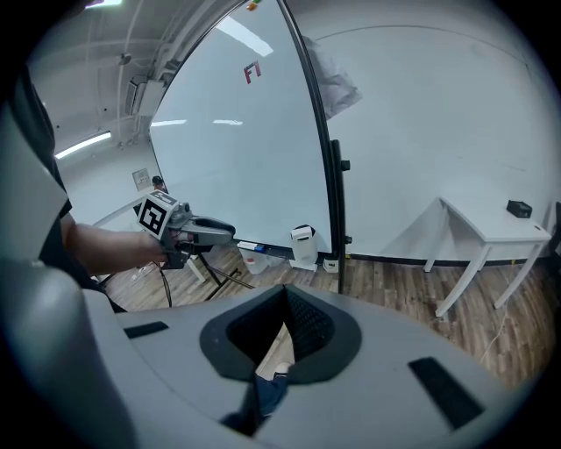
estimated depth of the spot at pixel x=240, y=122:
32.6 cm
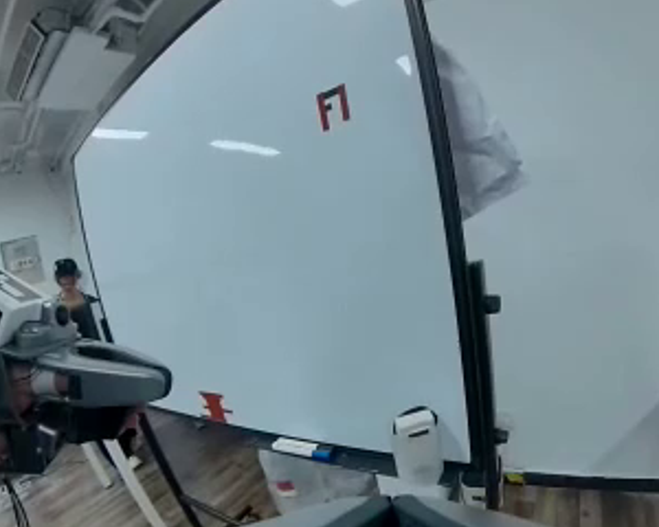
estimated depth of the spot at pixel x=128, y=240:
89.5 cm
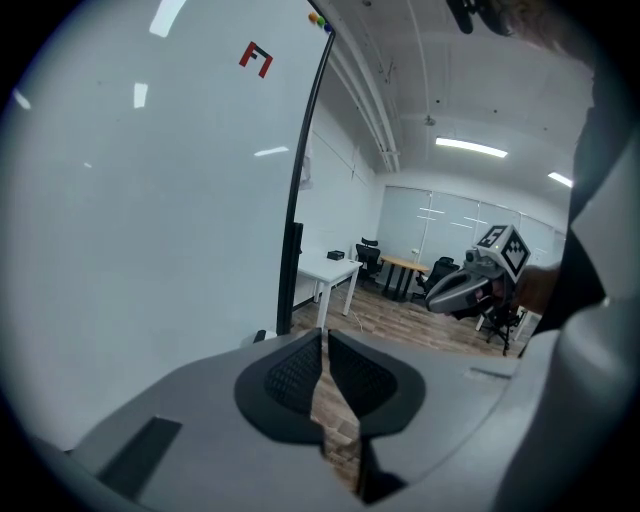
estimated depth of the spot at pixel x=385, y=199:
340.9 cm
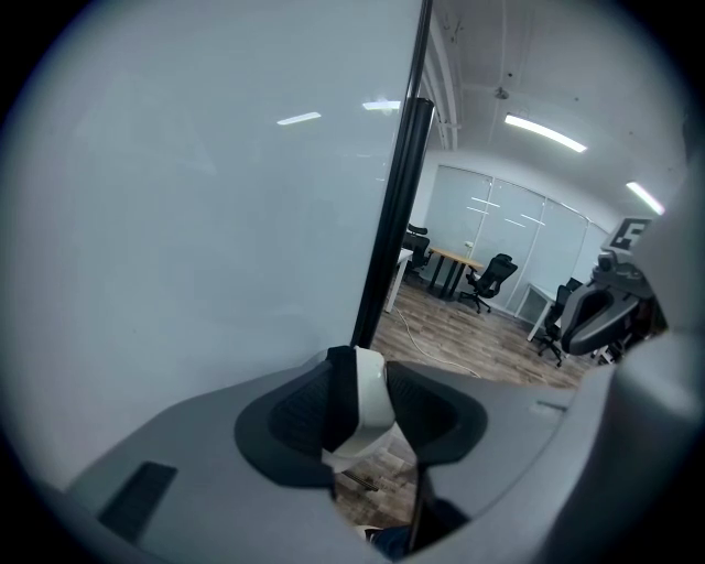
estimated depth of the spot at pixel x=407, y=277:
327.5 cm
